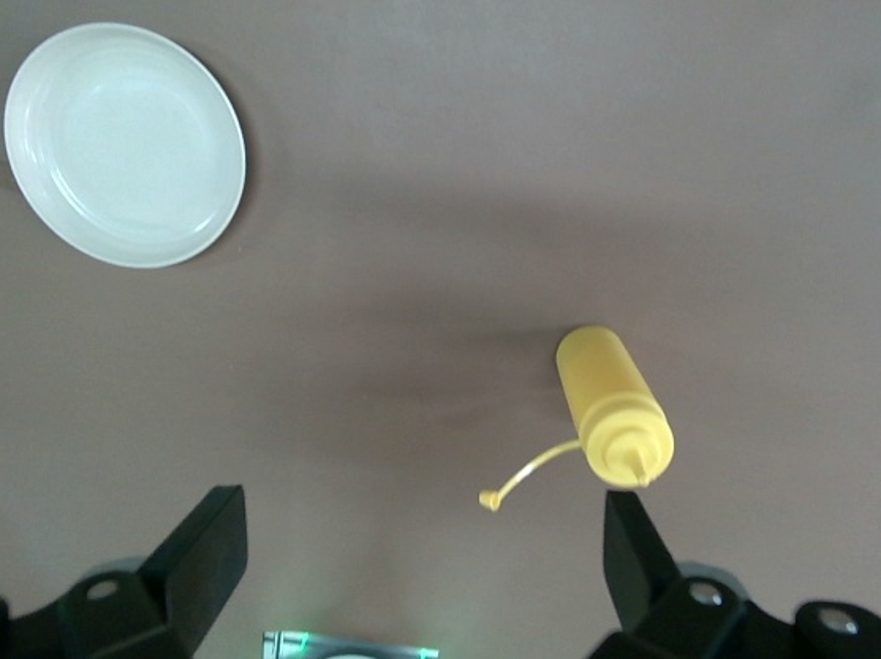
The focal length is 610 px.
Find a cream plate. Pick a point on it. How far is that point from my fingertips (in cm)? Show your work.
Where the fingertips would meet: at (430, 504), depth ~ 16.4 cm
Cream plate: at (124, 133), depth ~ 52.1 cm
Ahead = object depth - fingertip depth = 52.1 - 16.4 = 35.7 cm
Right of the fingertips ~ -28.6 cm
Down from the fingertips ~ -18.7 cm
Straight-line distance = sqrt(ahead**2 + right**2 + down**2) = sqrt(35.7**2 + (-28.6)**2 + (-18.7)**2) = 49.4 cm
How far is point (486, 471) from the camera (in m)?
0.622
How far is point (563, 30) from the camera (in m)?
0.500
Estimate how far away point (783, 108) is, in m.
0.518
